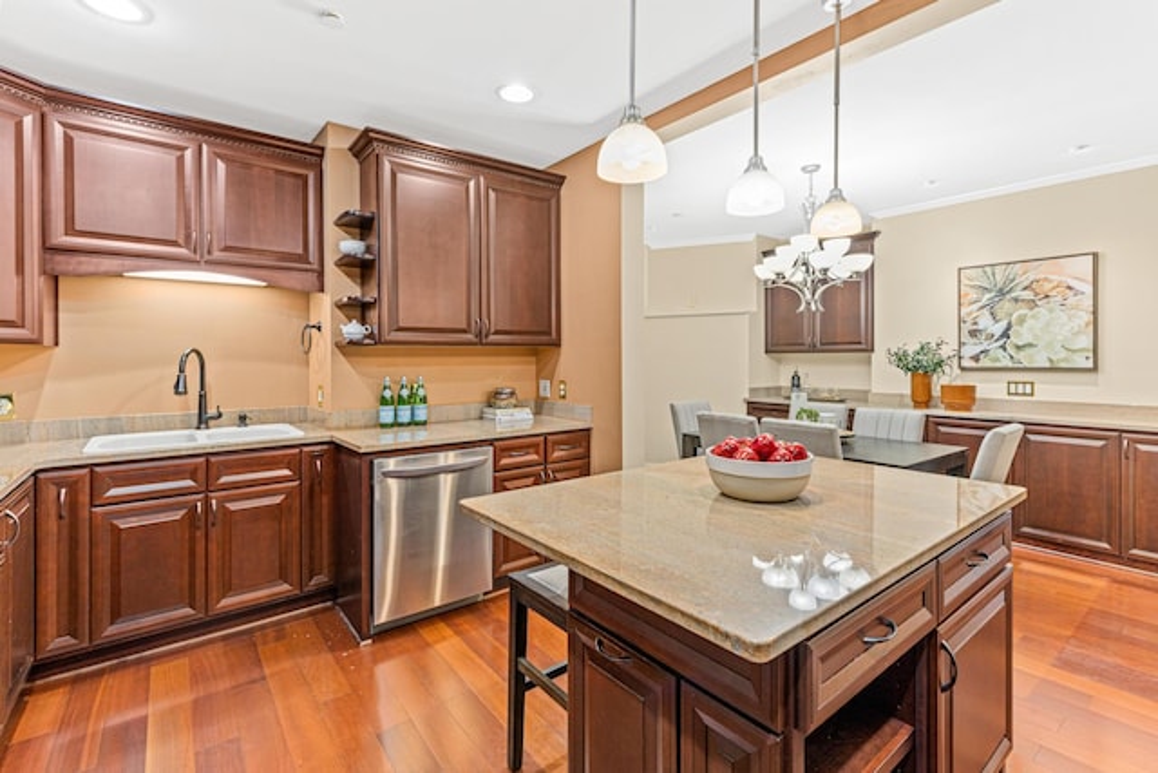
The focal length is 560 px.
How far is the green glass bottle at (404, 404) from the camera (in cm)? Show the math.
Edge pixels: (404, 376), (404, 426)
Actual size ≈ 28.9 cm
Apparent size = 426 − 376 = 50 px
Depth = focal length × actual size / apparent size = 560 × 28.9 / 50 = 323.7 cm
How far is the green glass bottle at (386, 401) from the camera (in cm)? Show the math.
Edge pixels: (386, 376), (386, 427)
Actual size ≈ 29.1 cm
Apparent size = 427 − 376 = 51 px
Depth = focal length × actual size / apparent size = 560 × 29.1 / 51 = 319.5 cm
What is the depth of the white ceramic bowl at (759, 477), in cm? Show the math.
Edge pixels: (704, 460), (814, 463)
Actual size ≈ 30.0 cm
Apparent size = √((814 − 704)² + (463 − 460)²) = 110 px
Depth = focal length × actual size / apparent size = 560 × 30.0 / 110 = 152.7 cm
